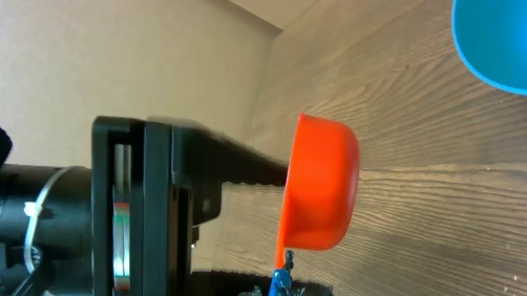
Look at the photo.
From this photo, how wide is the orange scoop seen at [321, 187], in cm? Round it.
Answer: 3 centimeters
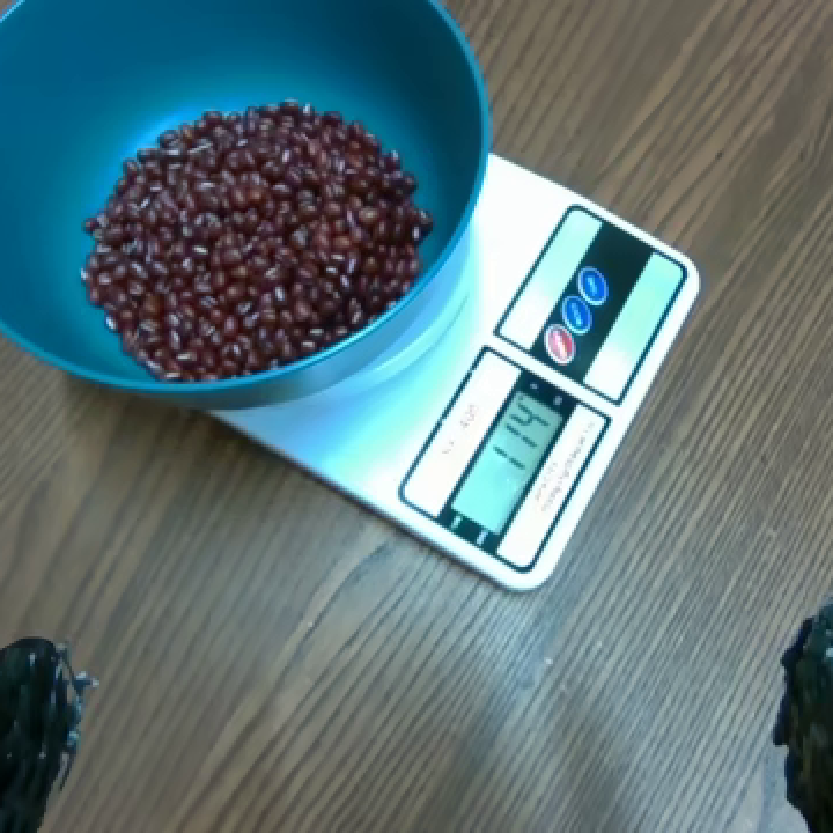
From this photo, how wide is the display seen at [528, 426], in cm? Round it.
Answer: 2 centimeters
